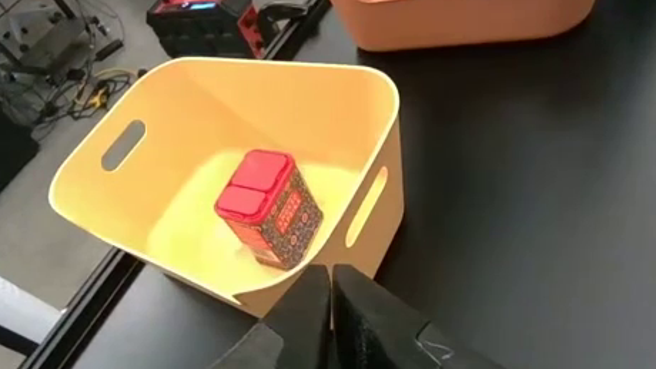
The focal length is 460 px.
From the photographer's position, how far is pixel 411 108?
472mm

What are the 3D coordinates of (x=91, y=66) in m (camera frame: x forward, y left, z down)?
(2.648, 1.402, -0.704)

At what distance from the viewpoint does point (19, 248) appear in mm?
1851

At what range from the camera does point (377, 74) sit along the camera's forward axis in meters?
0.330

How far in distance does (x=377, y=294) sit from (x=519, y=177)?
0.331 metres

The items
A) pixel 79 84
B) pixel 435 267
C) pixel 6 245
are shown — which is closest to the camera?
pixel 435 267

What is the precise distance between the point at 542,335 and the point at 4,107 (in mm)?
2725

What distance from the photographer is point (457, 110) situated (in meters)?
0.453

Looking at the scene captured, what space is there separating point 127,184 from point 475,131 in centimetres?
33.1

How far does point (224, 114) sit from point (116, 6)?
318.7cm

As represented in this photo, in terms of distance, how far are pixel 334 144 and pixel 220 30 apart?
156.3 centimetres

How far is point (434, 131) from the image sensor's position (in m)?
0.445

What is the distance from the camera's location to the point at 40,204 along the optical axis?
2004 mm

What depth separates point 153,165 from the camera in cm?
45.7

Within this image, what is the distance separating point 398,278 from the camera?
1.182ft

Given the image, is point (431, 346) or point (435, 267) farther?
point (435, 267)

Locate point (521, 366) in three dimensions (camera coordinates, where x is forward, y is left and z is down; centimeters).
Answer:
(29.7, -12.1, 11.5)

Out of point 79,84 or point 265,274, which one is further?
point 79,84

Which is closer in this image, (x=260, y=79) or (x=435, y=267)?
(x=435, y=267)

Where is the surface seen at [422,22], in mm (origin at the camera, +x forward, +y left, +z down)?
(480, -94, -163)

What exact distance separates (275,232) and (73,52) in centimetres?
303.1

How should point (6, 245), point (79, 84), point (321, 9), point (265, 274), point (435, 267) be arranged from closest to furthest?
1. point (435, 267)
2. point (265, 274)
3. point (321, 9)
4. point (6, 245)
5. point (79, 84)

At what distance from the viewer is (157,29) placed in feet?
6.493
